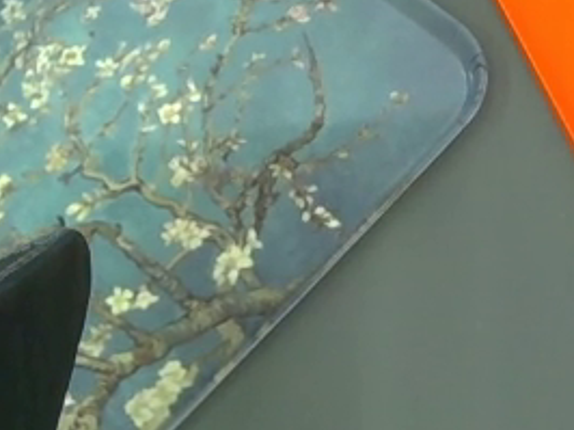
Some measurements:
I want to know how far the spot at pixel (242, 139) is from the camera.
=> 495 mm
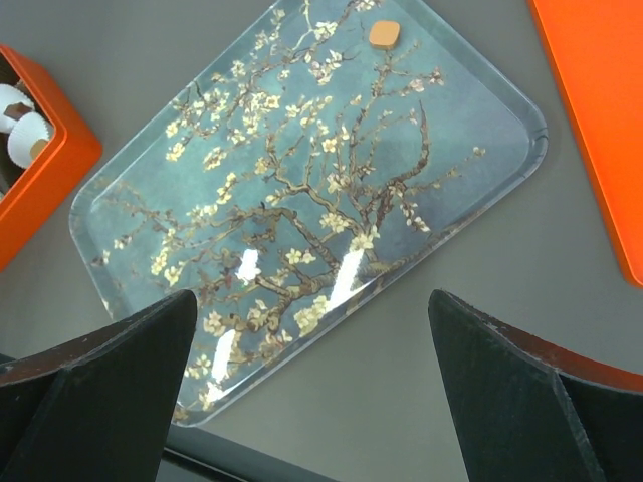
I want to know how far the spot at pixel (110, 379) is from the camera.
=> 88 mm
